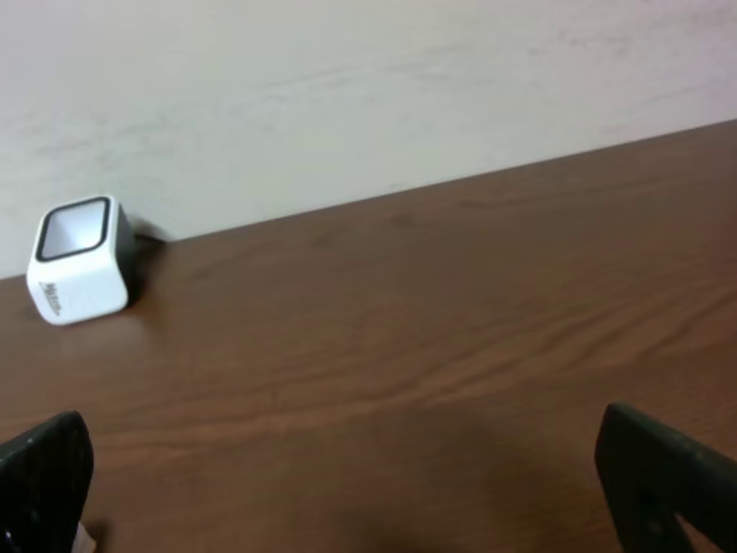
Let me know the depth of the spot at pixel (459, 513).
25.0 cm
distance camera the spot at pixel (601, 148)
61.3 cm
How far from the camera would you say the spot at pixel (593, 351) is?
33.1 cm
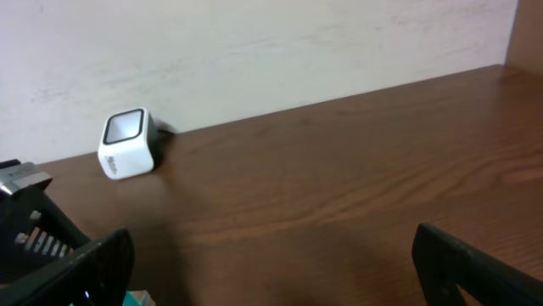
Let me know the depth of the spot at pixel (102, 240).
8.0 cm
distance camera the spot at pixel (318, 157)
42.3 cm
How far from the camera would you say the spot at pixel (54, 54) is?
51.7 cm
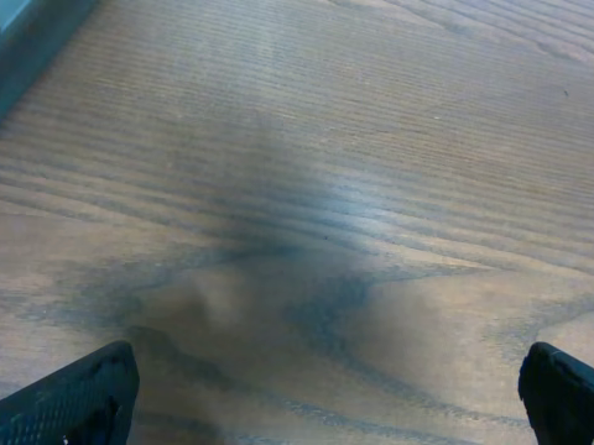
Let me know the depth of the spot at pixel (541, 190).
24.3 cm
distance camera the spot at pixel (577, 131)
26.8 cm
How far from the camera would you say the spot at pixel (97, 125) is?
21.2 cm
